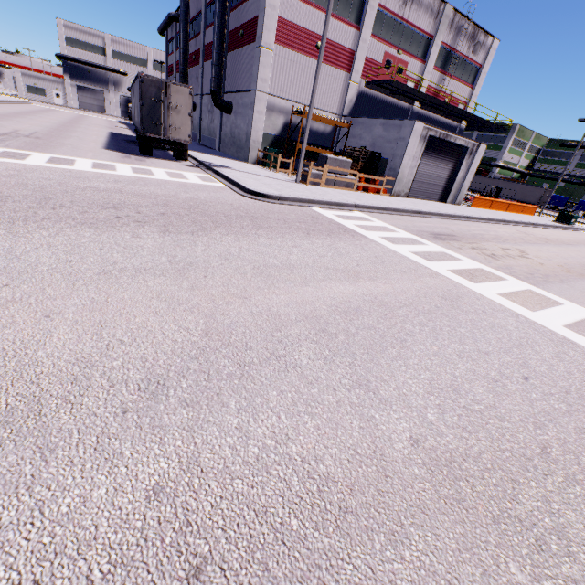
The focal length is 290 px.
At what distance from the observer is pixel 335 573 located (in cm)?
182

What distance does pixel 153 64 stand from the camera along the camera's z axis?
67.2 m

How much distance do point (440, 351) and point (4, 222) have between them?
7.94 meters

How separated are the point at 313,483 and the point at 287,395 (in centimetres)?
88

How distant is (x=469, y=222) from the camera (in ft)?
61.5

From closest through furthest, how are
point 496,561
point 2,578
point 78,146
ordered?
point 2,578 < point 496,561 < point 78,146

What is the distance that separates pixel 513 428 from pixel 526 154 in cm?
9262

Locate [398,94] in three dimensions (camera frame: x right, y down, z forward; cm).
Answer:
(935, -1753, 2591)

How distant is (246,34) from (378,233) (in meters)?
21.8

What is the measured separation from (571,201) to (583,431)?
84.6 meters

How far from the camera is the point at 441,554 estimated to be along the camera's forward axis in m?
2.02

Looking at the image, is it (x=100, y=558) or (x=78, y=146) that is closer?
(x=100, y=558)

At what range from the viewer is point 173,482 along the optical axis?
2102mm

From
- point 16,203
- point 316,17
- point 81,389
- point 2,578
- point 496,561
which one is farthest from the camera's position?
point 316,17

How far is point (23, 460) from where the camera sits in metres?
2.04

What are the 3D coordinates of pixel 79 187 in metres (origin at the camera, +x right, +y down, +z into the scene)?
(-6.21, -3.04, 8.51)

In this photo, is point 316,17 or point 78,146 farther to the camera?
point 316,17

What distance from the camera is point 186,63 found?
3312 centimetres

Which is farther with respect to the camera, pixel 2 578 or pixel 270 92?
pixel 270 92

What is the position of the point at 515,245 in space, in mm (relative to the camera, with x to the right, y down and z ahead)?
(10894, -2295, 14258)

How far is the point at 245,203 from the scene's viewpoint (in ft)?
36.0

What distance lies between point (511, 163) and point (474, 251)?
7877 centimetres

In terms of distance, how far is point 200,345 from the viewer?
3.46 m
